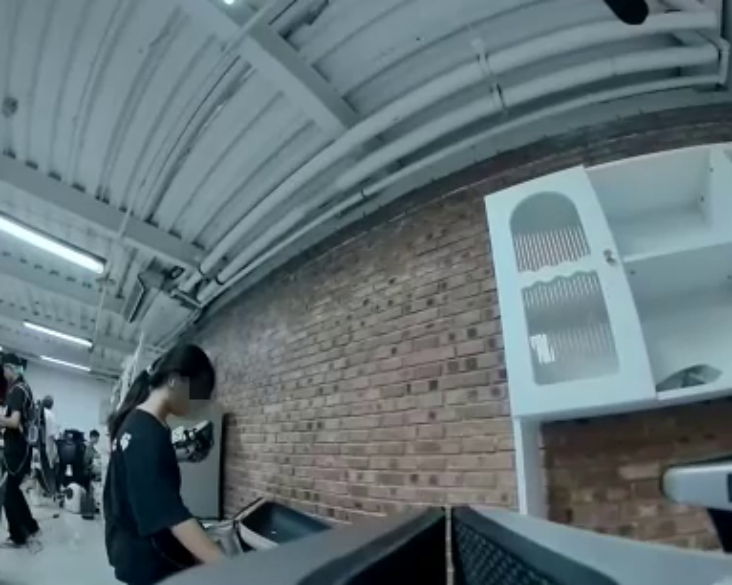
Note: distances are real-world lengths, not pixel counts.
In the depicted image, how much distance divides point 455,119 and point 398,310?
2.810 feet

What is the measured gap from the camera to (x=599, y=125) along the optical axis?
99.4 cm

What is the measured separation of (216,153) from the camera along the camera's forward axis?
1797mm

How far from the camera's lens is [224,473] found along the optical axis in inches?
69.54

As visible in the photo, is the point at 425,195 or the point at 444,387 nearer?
the point at 444,387

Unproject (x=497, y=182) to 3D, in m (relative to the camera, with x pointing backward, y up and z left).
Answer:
(-1.205, 0.516, -0.560)

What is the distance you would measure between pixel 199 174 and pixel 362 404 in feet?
6.088

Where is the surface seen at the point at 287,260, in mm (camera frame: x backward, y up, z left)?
(-2171, 234, 566)

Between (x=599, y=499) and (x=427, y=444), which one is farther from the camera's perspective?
(x=427, y=444)

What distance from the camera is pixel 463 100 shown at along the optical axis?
1288 millimetres

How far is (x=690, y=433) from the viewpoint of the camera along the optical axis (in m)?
0.391

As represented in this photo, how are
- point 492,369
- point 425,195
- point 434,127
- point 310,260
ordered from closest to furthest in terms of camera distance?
point 492,369
point 434,127
point 425,195
point 310,260

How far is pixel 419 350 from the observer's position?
3.613ft

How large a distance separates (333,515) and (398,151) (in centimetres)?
166.6

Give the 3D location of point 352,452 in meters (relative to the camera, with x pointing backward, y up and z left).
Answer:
(-1.117, -0.668, 0.081)

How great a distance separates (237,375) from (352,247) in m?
1.258

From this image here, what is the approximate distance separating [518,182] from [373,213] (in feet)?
2.694

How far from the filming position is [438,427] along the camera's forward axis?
91.3cm

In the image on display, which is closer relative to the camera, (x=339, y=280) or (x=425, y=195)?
(x=425, y=195)

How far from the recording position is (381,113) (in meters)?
1.212

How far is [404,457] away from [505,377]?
0.487m

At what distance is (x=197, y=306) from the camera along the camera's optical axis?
8.936 ft

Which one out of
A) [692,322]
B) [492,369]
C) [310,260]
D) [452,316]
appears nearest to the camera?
[692,322]
